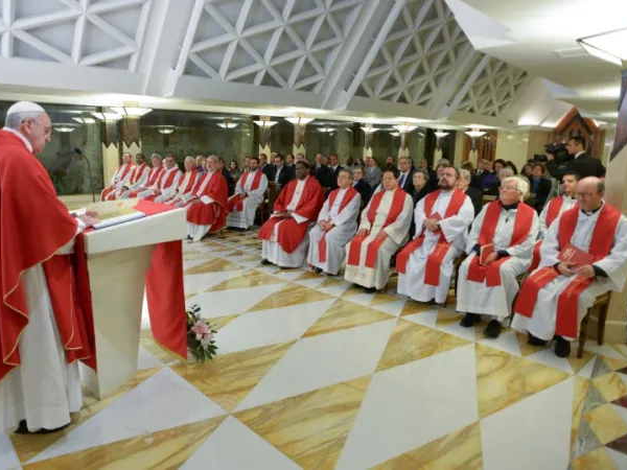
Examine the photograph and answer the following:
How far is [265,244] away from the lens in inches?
267

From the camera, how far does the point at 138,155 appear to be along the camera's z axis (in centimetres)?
1164

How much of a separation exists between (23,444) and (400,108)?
45.1 ft

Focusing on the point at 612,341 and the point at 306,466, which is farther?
the point at 612,341

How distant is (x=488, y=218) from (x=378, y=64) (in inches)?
365

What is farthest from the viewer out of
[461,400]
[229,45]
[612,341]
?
[229,45]

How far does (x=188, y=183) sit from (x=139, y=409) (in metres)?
6.75

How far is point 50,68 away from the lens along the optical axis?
8105 mm

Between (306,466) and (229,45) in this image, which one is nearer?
(306,466)

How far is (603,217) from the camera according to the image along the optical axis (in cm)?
401

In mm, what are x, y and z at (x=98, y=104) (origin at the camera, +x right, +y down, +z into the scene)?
(-5182, -3138, 11625)

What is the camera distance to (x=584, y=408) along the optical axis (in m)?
3.19

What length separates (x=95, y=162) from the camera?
44.5 ft

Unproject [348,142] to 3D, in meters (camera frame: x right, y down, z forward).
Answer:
(1.38, -3.66, 19.23)

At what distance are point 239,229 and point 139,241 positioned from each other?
6.95 metres

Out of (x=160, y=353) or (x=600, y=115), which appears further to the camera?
(x=600, y=115)

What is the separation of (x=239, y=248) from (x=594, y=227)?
527 cm

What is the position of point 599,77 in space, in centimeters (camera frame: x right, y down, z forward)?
(398, -219, 682)

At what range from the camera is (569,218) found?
13.9 feet

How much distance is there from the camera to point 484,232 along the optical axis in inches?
192

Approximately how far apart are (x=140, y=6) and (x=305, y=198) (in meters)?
4.96

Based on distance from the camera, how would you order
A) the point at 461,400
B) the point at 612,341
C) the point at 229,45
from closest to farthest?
the point at 461,400
the point at 612,341
the point at 229,45

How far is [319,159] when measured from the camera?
11269mm
